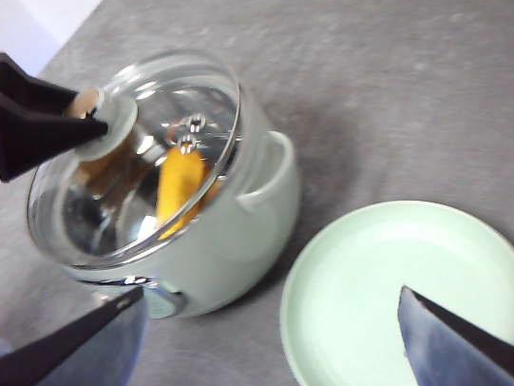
> Is the plate at (371, 297) still farther away than 11 cm along the line the tool tip is pointing?
A: No B: Yes
B: Yes
> Give the horizontal offset in the image from the fingertips to the yellow corn at (179, 183).
A: right by 9.7 cm B: left by 9.7 cm
B: left by 9.7 cm
> Is the plate at (371, 297) right of the gripper or left of it?
A: right B: left
A: right
